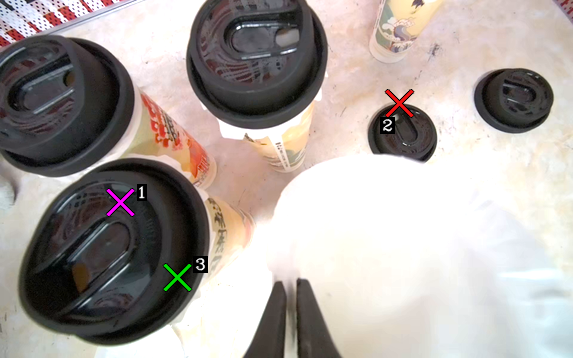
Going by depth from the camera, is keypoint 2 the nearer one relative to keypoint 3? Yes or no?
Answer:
no
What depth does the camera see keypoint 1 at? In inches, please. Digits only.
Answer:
3.9
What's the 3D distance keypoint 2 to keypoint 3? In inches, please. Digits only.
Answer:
13.0
